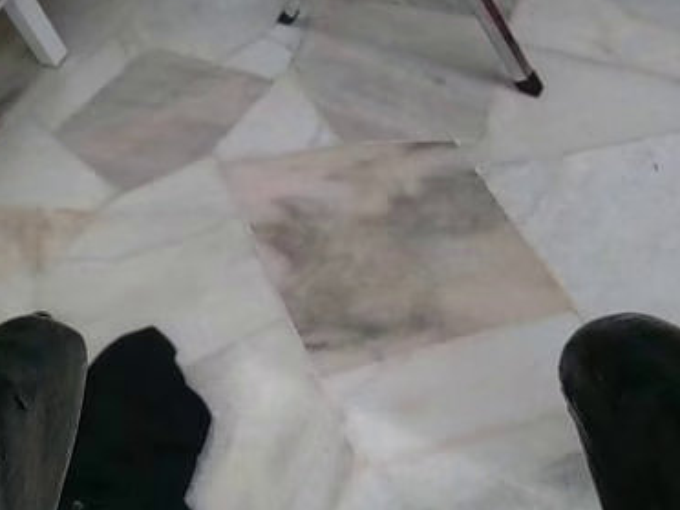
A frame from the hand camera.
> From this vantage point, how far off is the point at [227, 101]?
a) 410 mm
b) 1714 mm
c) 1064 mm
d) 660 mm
c)
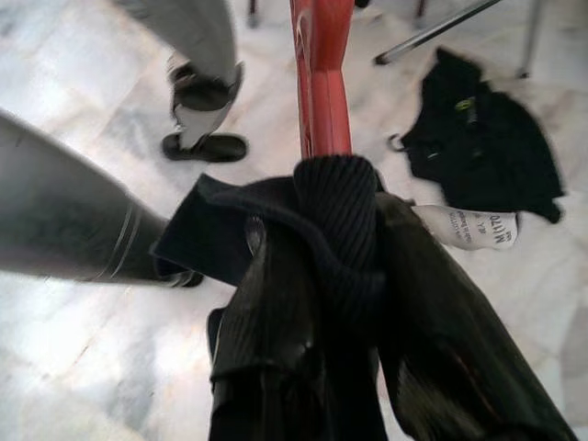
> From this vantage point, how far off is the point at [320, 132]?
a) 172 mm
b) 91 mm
b)
